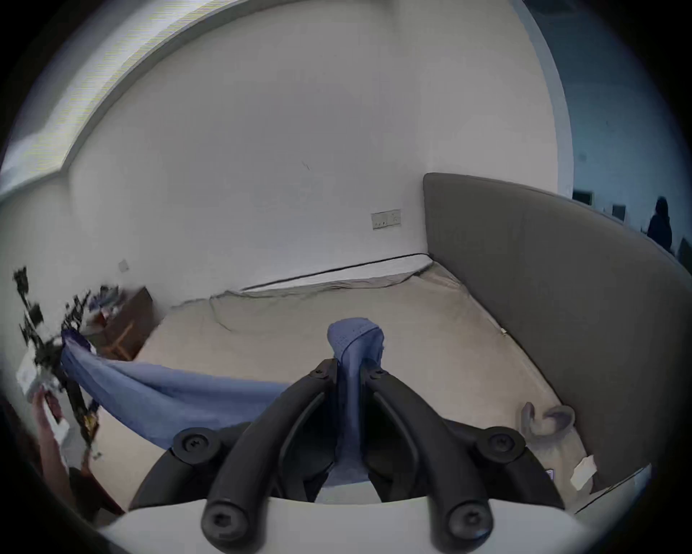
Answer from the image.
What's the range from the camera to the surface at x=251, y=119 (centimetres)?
80.0cm
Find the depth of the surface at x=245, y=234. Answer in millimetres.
1117mm
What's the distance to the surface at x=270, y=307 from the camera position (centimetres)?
104.6cm
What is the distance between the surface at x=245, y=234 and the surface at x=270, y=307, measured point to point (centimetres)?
46.8cm
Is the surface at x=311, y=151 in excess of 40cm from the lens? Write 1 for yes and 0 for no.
1
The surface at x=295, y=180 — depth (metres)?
1.002m
